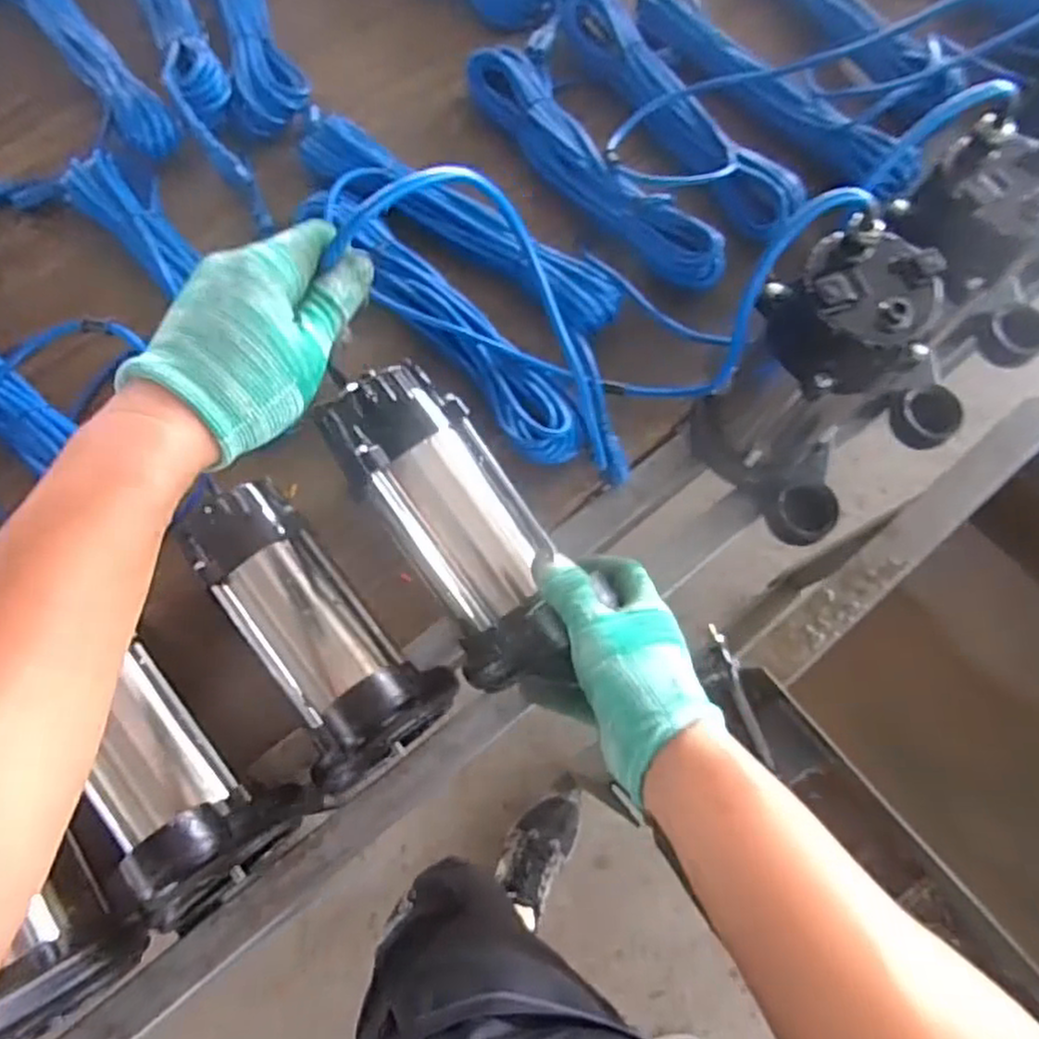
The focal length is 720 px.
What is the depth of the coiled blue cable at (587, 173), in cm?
71.3
